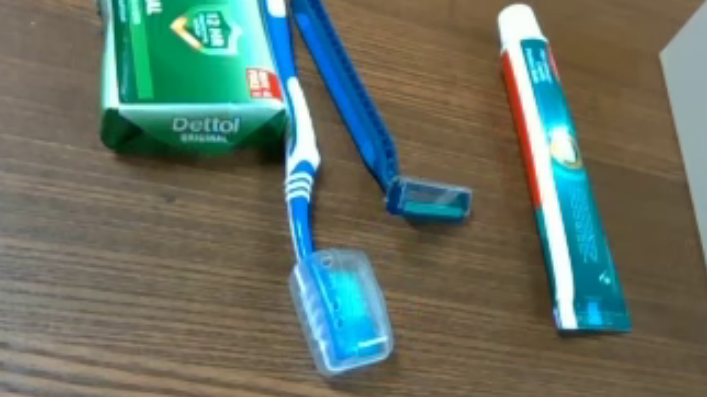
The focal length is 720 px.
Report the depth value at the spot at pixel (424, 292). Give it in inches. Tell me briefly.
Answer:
Measured from the camera, the spot at pixel (424, 292) is 9.4 inches away.
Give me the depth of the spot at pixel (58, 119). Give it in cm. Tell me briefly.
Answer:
The camera sees the spot at pixel (58, 119) at a depth of 23.6 centimetres.
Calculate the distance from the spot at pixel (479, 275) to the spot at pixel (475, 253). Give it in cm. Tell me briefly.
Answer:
From the spot at pixel (479, 275) to the spot at pixel (475, 253) it is 0.9 centimetres.
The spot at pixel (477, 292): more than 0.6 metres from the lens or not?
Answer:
No.
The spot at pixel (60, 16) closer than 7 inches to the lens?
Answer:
No.
